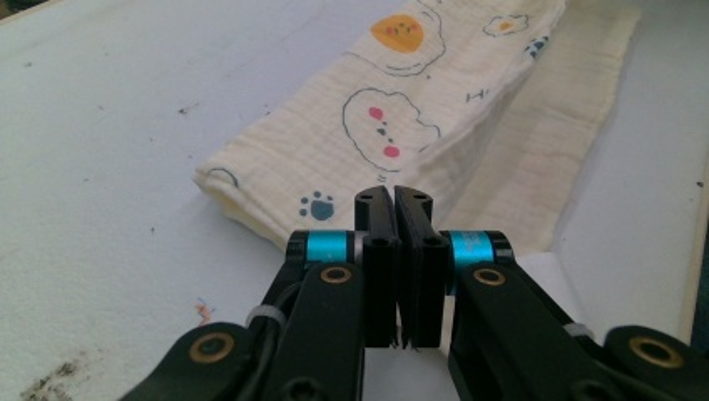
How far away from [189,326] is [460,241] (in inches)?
4.27

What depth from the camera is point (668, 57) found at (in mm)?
232

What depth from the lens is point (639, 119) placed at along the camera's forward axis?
19.8cm

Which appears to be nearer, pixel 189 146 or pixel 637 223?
pixel 637 223

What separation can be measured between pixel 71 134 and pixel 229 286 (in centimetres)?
16.2

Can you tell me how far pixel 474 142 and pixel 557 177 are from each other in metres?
0.043

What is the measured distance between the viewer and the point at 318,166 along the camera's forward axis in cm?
16.8

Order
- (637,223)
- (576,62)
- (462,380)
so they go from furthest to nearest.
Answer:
(576,62) > (637,223) > (462,380)

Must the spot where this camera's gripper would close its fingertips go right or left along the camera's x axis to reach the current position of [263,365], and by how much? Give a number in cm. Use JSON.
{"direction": "left", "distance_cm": 2.5}

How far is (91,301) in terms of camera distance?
146 mm

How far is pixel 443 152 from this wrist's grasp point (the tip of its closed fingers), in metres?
0.071

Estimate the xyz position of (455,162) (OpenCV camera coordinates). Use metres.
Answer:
(0.048, -0.017, 0.170)

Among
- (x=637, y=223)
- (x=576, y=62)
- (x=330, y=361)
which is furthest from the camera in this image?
(x=576, y=62)

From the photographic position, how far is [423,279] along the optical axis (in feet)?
0.256

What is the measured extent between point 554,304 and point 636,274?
104mm

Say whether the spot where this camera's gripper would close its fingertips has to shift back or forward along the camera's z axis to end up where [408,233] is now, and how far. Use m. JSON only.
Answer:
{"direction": "back", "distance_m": 0.026}

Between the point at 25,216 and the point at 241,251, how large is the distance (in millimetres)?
117

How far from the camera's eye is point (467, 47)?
0.761ft

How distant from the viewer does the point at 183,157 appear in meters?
0.199

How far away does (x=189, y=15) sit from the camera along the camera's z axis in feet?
1.026

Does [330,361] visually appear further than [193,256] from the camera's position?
No

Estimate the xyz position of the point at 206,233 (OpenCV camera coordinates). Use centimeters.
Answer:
(-6.7, 1.5, 16.5)

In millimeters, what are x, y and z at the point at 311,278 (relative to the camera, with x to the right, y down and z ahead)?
(-8, 15, 71)

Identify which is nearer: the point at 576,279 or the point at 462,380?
the point at 462,380

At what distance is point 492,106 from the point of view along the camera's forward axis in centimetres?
18.7

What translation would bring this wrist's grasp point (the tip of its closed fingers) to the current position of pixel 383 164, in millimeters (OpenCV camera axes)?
(4, -24, 64)

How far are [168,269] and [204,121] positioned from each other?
0.336 ft
